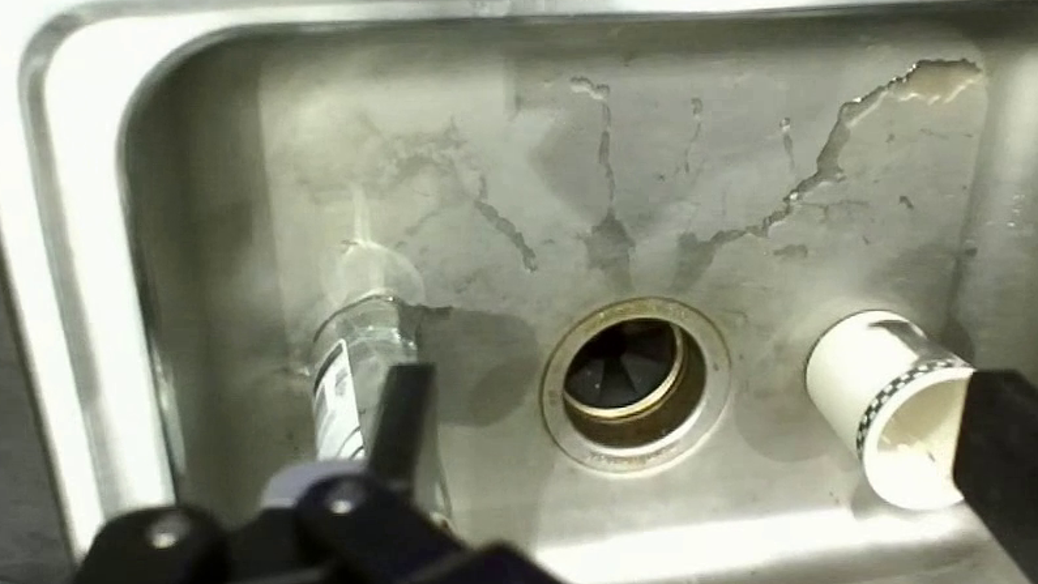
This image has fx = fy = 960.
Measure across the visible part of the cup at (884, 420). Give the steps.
True size ≈ 10.6 cm
Edges: (878, 495), (894, 314)
Apparent size = √((894 - 878)² + (495 - 314)²) = 182 px
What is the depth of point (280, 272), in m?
0.489
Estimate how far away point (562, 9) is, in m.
0.330
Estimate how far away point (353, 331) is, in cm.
48.9
